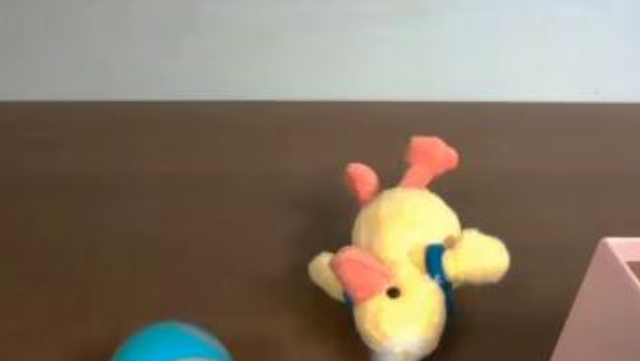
- What's the distance to pixel (568,104) from the camera position?
- 659 millimeters
- What's the distance from my viewpoint to pixel (271,298)?
- 358 millimeters
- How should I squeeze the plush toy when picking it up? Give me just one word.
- Gently
- i need the depth for pixel (194,109)
- 591 millimeters
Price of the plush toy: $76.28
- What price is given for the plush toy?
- The plush toy's price is given as $76.28.
- Camera-to-yellow plush duck @ (401,274) range?
- 314 millimeters
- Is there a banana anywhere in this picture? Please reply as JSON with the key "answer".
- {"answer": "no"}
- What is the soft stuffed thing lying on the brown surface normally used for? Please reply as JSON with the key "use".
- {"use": "playing and cuddling"}
